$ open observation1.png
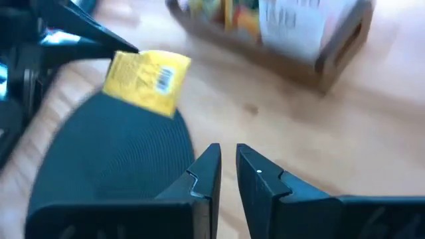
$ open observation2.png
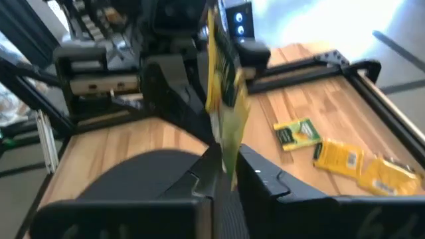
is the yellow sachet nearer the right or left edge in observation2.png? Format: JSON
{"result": "right"}
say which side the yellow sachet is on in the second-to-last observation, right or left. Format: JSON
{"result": "left"}
